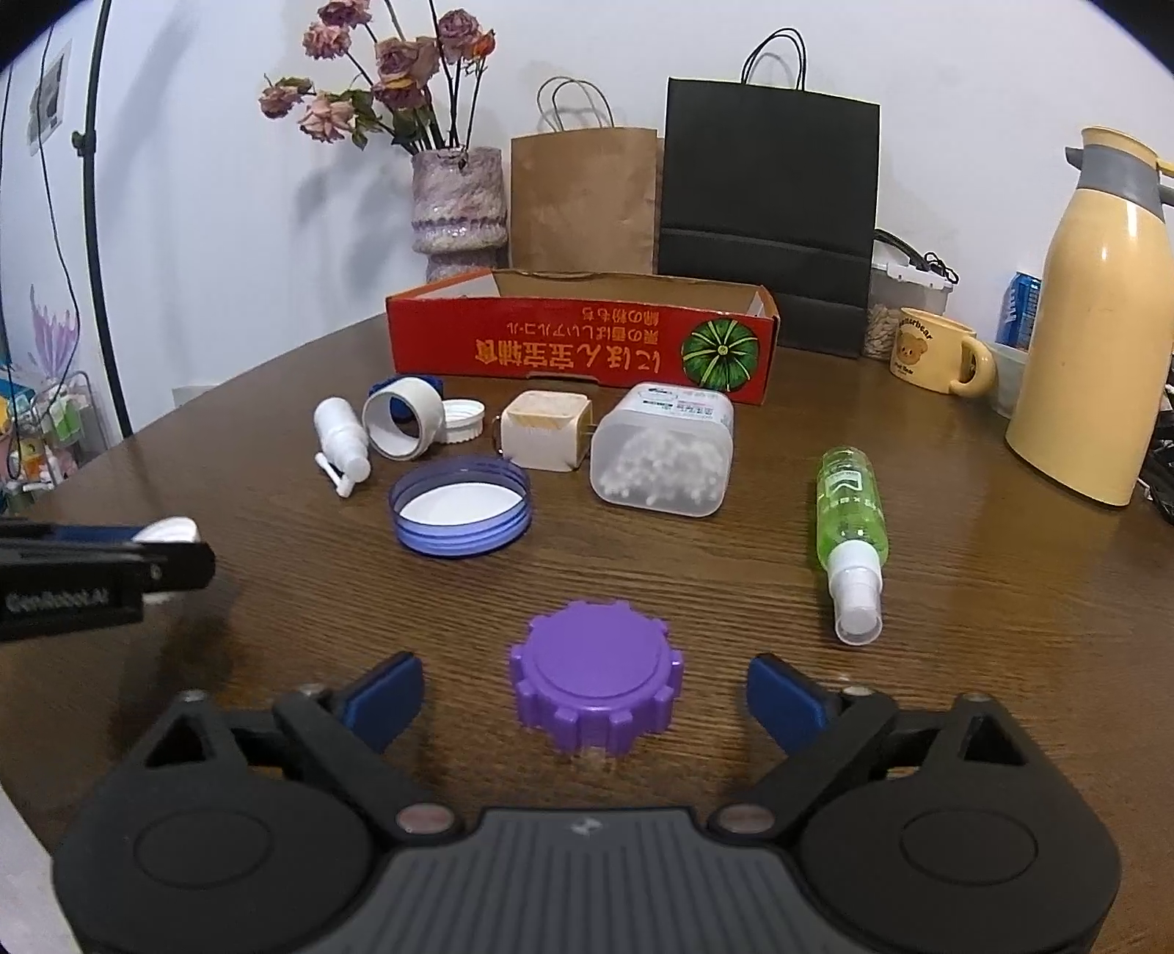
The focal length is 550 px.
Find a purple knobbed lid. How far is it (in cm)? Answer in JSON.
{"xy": [596, 674], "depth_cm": 15.5}
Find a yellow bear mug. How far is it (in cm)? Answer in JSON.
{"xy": [935, 349], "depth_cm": 47.4}
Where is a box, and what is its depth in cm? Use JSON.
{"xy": [609, 329], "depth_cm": 39.8}
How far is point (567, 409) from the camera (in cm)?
29.2
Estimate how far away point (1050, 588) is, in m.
0.213
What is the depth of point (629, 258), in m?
0.632
